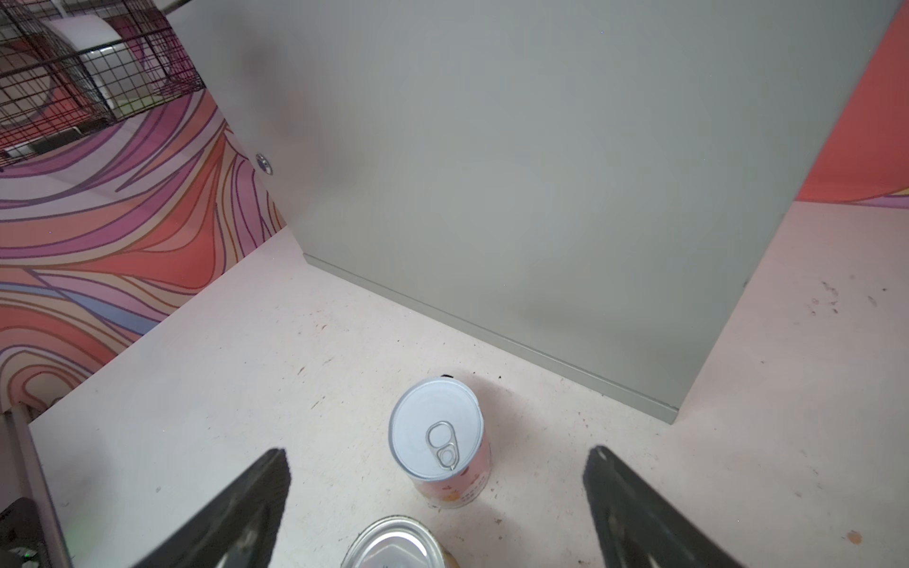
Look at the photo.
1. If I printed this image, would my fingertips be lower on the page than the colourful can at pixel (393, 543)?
No.
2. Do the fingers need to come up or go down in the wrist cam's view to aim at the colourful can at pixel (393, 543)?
Down.
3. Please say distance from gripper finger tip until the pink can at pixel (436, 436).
15.4 centimetres.
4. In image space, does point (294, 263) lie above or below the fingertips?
Above.
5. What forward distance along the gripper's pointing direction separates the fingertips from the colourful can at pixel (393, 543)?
4.0 centimetres.
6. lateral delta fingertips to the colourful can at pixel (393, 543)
2.3 centimetres left.
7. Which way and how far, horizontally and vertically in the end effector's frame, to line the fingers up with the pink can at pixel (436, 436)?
0.3 centimetres right, then 11.5 centimetres down.
